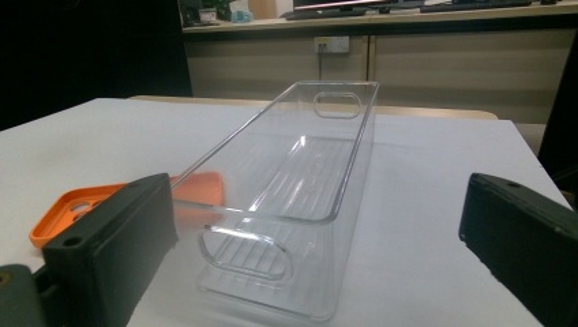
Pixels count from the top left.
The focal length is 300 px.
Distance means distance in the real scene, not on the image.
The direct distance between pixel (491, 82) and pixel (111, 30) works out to 180.6 centimeters.
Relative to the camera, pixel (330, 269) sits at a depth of 14.5 centimeters.
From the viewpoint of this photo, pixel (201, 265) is 17.9 centimeters away.
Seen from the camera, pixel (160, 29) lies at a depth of 136.3 centimeters.
